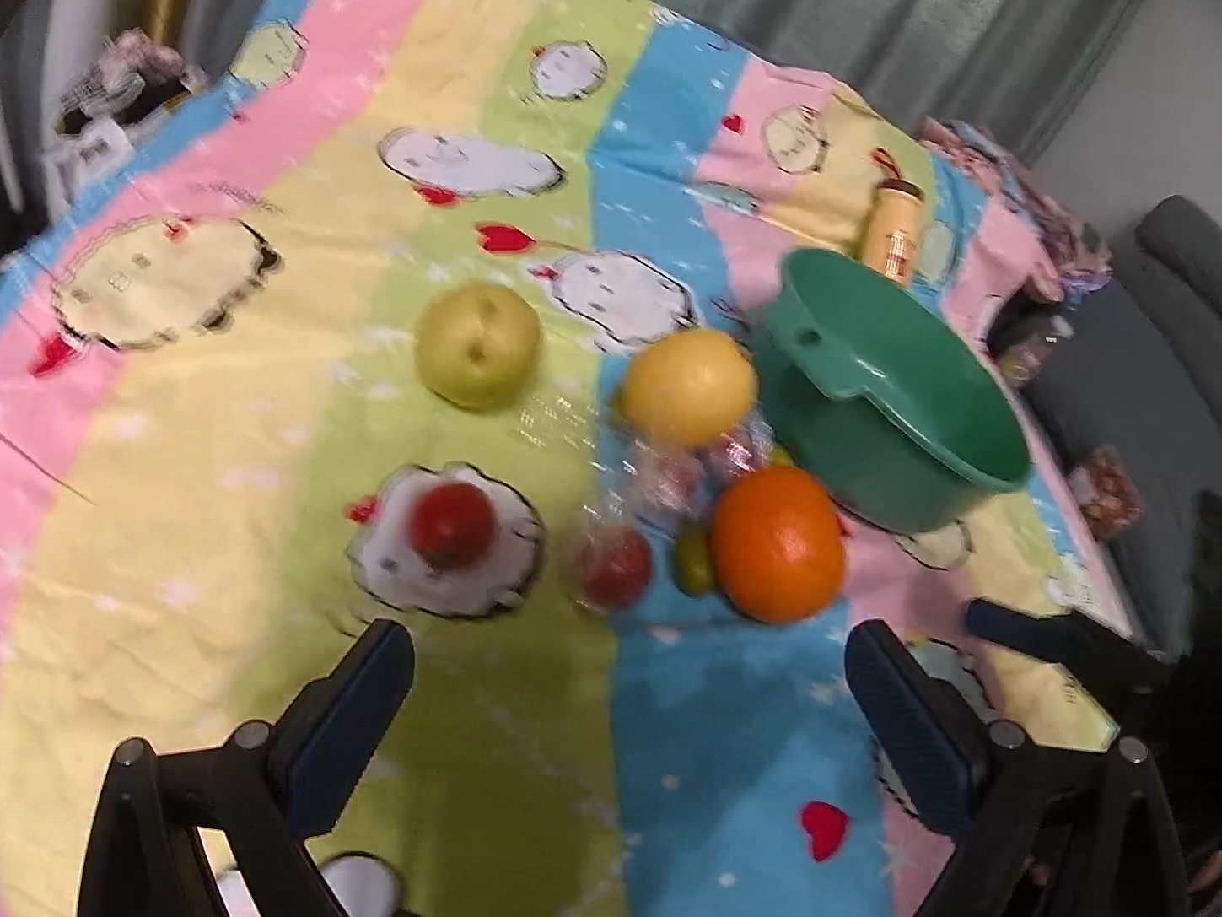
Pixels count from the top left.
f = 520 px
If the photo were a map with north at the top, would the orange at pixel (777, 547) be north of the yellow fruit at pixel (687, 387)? No
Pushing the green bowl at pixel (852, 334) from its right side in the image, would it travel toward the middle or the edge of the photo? The middle
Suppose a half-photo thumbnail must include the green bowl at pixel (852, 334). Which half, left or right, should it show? Right
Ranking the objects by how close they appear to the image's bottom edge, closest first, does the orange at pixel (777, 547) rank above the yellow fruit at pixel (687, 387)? Yes
